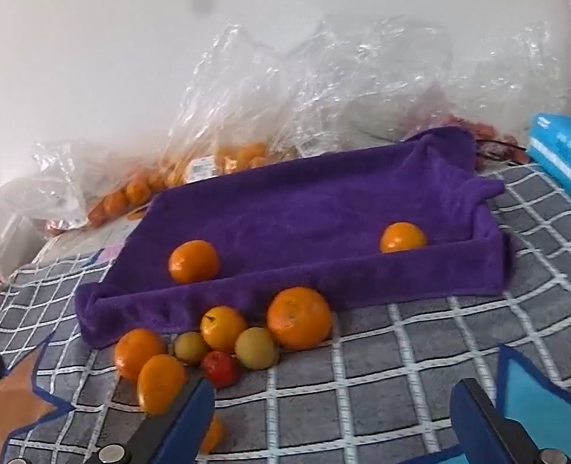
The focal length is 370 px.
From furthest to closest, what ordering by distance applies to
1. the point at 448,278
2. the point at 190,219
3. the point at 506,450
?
1. the point at 190,219
2. the point at 448,278
3. the point at 506,450

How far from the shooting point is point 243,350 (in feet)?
0.73

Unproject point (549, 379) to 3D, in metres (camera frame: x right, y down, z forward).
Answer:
(0.151, 0.081, 0.157)

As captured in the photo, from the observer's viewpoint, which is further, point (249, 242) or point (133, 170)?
point (133, 170)

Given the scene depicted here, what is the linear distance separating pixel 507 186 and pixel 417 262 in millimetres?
188

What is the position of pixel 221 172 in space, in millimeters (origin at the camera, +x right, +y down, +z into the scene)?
(-86, -81, 480)

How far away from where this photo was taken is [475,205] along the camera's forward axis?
0.26 m

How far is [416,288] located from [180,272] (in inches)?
7.29

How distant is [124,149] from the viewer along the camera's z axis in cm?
60.3

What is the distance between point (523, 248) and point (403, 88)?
23.2 cm

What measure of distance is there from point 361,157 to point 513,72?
0.27 meters

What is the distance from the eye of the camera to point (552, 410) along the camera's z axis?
0.14m

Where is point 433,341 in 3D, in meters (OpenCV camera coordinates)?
(0.091, 0.066, 0.205)

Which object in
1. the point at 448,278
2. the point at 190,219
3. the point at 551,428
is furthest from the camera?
the point at 190,219

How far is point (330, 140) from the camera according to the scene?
0.43m

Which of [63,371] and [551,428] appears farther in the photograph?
[63,371]

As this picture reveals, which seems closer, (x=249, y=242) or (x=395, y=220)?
(x=395, y=220)

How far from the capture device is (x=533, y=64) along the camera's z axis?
0.38 metres

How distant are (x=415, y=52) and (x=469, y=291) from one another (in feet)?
0.87

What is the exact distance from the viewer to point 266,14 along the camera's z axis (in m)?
0.48

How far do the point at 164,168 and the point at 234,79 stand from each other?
0.560 feet

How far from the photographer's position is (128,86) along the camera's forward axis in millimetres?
546

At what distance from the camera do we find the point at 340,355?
0.22 meters
